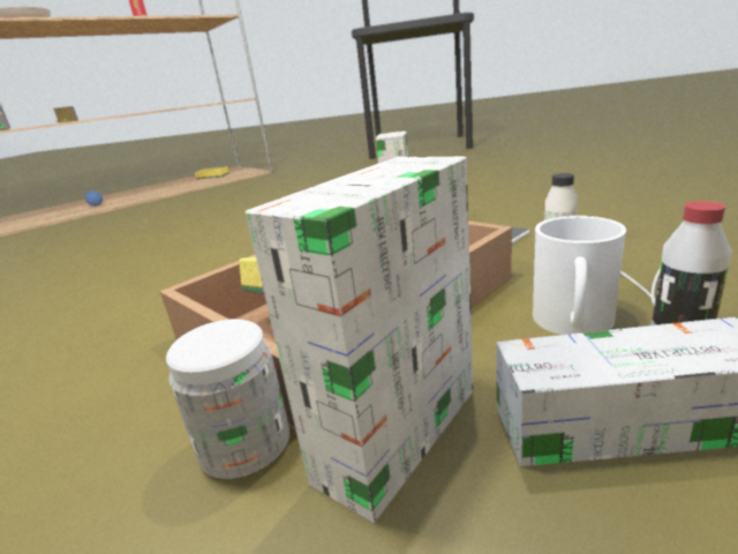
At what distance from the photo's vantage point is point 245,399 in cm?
32.7

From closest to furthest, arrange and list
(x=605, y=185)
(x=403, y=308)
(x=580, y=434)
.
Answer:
1. (x=403, y=308)
2. (x=580, y=434)
3. (x=605, y=185)

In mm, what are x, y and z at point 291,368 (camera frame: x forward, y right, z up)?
(290, -51, -60)

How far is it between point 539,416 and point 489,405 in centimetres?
8.6

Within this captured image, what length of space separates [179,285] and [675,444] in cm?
52.2

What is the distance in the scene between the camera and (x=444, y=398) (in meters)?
0.365

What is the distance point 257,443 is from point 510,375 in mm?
200

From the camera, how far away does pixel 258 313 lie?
0.613 metres

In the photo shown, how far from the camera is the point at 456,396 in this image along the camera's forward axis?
384 mm

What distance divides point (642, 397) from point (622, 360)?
28mm

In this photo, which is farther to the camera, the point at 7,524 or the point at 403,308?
the point at 7,524

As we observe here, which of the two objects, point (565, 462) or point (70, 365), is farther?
point (70, 365)

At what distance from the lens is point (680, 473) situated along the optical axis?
1.020ft

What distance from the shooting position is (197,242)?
0.973 meters

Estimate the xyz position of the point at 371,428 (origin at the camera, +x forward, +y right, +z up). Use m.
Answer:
(0.282, 0.002, -0.097)

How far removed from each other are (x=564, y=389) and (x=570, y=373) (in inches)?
0.74

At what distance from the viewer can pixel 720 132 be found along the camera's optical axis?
4.696ft

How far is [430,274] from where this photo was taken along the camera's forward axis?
313 millimetres

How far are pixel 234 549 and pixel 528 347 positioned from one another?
257mm

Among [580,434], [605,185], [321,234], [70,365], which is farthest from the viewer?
[605,185]

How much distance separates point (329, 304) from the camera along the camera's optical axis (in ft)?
0.789

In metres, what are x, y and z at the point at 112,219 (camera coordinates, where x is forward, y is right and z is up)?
(1.293, -0.749, 0.167)

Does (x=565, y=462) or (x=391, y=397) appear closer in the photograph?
(x=391, y=397)
